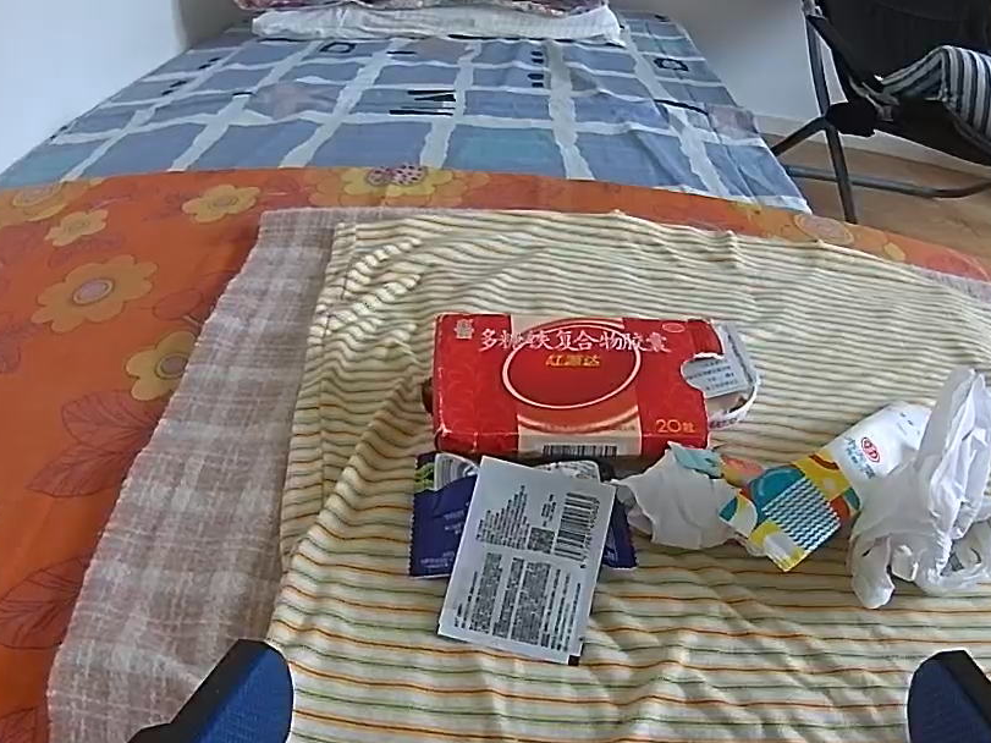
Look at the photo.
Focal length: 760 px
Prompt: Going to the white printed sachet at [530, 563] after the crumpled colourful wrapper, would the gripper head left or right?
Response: Left

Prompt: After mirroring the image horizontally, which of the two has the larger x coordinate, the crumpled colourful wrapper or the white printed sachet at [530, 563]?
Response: The white printed sachet

